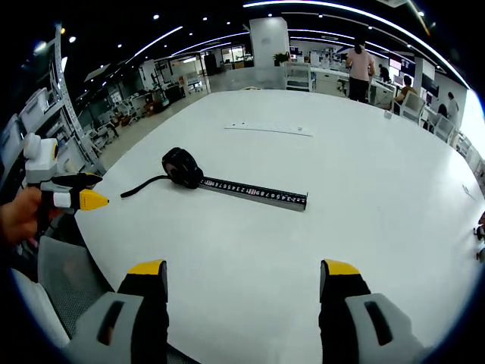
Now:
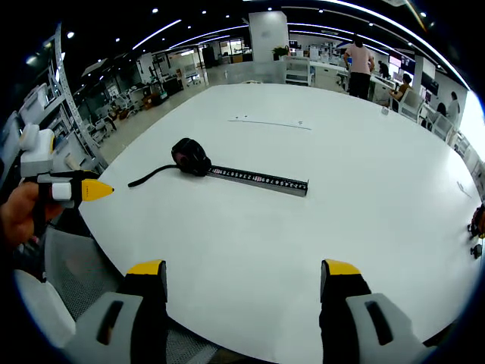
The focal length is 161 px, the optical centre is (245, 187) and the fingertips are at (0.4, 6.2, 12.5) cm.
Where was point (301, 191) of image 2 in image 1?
[300, 205]
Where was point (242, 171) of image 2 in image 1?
[235, 183]
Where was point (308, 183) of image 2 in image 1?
[307, 196]
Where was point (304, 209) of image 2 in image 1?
[302, 222]
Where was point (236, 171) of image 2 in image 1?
[229, 183]
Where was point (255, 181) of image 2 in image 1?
[248, 194]
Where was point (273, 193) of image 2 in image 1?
[269, 207]
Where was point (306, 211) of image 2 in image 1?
[304, 223]
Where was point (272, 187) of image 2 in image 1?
[268, 201]
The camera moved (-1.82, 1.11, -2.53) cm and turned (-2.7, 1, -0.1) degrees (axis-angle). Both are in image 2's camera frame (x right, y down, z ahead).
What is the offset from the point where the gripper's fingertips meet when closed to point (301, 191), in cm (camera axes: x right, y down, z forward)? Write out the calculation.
Match in image 1: (300, 205)
Lens distortion: small
Without the rotation = (300, 205) rotated by (2.7, -1, 0.1) degrees = (297, 197)
Shift in y = 197 - 191 = 6 px, too small to triangulate
Depth ~ 29.4 cm
Right of the camera ~ 10.8 cm
Down from the camera ~ 0.8 cm
From the fingertips = (right, down, depth) - fingertips = (10.8, 0.8, 29.4) - (0.4, 6.2, 12.5) = (10.4, -5.4, 16.9) cm
Would closing now pinch that exact spot? no
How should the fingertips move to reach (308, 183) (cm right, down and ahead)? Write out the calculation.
Match in image 1: (307, 196)
Lens distortion: small
Without the rotation = (307, 196) rotated by (2.7, -1, 0.1) degrees = (304, 188)
Shift in y = 188 - 183 = 5 px, too small to triangulate
Depth ~ 32.2 cm
Right of the camera ~ 13.4 cm
Down from the camera ~ -0.9 cm
From the fingertips = (right, down, depth) - fingertips = (13.4, -0.9, 32.2) - (0.4, 6.2, 12.5) = (13.0, -7.1, 19.7) cm
Would closing now pinch that exact spot? no
